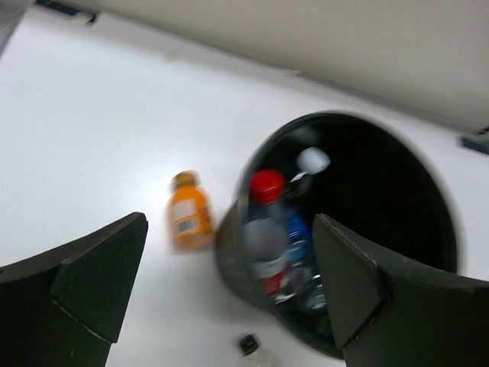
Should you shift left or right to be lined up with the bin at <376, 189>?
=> Right
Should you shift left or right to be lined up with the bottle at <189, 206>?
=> Left
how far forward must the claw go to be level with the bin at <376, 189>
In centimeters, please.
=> ~15.6 cm
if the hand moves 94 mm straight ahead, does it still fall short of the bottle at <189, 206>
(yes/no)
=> Yes
